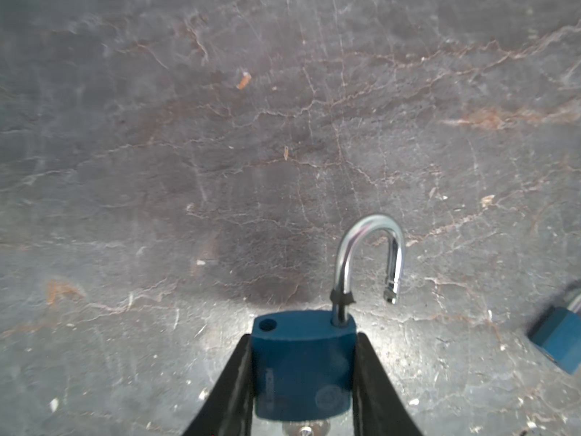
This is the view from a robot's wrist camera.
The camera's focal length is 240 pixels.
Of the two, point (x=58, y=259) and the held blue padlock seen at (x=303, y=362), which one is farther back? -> point (x=58, y=259)
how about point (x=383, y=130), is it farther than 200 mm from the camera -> no
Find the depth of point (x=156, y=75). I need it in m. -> 0.122 m
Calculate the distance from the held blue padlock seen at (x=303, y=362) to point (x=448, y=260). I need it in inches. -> 3.8 in
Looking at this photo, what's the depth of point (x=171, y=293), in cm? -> 13.3 cm
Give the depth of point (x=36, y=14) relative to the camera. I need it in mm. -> 120 mm
